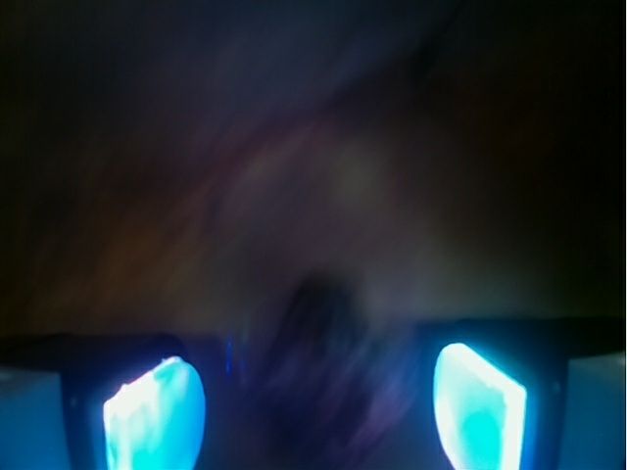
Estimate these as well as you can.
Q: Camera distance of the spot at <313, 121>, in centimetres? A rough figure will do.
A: 9 centimetres, roughly.
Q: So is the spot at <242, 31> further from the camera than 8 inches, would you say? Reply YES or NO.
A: NO.
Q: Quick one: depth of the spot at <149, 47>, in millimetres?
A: About 105 millimetres from the camera.
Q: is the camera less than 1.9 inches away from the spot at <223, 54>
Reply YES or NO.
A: NO.
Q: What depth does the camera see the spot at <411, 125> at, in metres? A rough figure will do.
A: About 0.09 metres from the camera.
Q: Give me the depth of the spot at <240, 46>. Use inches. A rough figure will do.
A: Approximately 4 inches.
